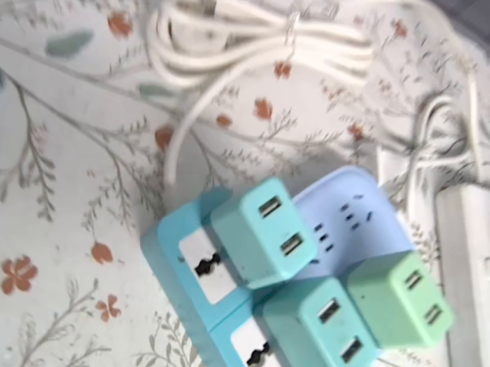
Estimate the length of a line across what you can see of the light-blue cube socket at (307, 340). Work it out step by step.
Physical size ≈ 4.2 cm
Endpoints: (280, 356), (358, 311)
Size in pixels = √((358 − 280)² + (356 − 311)²) = 90 px
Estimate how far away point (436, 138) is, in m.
0.372
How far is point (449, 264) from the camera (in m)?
0.322
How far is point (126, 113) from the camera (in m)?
0.255
